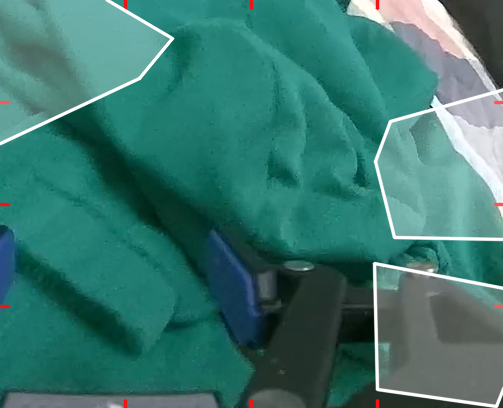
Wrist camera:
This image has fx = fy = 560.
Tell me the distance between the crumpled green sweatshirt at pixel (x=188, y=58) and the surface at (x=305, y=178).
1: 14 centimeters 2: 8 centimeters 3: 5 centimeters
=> 2
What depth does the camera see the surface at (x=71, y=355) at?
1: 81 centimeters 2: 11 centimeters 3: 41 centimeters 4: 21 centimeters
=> 4
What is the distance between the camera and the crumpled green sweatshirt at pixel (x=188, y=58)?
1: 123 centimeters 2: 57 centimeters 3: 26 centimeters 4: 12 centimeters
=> 3
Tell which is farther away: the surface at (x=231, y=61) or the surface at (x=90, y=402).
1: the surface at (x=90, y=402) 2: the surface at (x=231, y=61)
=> 2
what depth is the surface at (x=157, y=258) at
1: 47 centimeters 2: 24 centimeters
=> 2
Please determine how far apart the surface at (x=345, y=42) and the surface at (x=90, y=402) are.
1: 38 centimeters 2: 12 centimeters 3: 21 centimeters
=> 1
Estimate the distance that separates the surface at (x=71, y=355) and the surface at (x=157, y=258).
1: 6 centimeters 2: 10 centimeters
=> 1
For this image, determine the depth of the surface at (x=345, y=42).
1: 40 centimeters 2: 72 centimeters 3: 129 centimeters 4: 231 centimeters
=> 1
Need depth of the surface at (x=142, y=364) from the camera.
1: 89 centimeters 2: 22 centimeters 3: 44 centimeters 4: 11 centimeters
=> 2
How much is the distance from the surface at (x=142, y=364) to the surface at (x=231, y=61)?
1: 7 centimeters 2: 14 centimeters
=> 2
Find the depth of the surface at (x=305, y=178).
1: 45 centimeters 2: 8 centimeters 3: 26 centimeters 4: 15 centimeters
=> 3
